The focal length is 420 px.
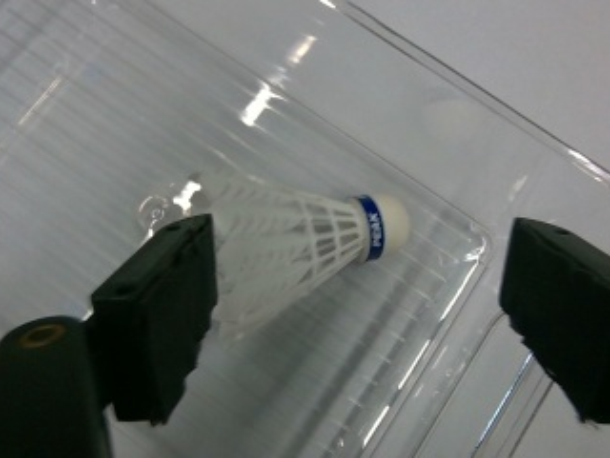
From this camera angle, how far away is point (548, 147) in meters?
0.186

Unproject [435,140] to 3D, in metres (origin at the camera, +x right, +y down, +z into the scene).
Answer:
(0.059, -0.040, 0.185)

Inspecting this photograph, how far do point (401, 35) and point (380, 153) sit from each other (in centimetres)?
6.0

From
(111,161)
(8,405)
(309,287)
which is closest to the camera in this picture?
(8,405)

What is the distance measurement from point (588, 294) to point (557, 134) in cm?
14.5

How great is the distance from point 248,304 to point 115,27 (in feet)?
0.474

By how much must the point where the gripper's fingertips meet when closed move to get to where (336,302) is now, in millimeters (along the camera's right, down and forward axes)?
(-1, 23, 60)

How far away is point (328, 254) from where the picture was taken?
15.4cm

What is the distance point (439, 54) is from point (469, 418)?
16.3 cm

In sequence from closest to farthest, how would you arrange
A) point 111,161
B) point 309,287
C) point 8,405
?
1. point 8,405
2. point 309,287
3. point 111,161

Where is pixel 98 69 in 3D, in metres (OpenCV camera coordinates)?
(-0.092, -0.071, 0.187)

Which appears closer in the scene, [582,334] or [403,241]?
[582,334]

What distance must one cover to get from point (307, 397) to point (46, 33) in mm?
196

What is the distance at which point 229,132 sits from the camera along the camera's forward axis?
0.604 ft

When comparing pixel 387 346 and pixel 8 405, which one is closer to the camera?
pixel 8 405

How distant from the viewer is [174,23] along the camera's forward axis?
191mm

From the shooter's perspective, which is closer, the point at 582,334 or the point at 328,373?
the point at 582,334

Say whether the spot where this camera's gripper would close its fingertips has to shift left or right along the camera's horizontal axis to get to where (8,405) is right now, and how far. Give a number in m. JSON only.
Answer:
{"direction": "left", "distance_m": 0.051}

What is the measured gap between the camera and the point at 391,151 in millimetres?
184

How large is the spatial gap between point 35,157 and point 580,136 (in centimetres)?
24.5

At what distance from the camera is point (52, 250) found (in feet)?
0.575

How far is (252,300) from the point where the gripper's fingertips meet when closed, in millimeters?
43

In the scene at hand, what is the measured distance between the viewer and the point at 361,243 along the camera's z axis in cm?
15.8

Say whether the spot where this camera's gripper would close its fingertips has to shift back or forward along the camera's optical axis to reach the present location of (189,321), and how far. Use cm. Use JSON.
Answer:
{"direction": "back", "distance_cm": 2.7}

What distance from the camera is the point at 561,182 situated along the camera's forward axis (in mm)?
184

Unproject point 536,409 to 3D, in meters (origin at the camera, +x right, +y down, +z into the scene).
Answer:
(0.097, 0.076, 0.168)

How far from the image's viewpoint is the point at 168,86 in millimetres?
187
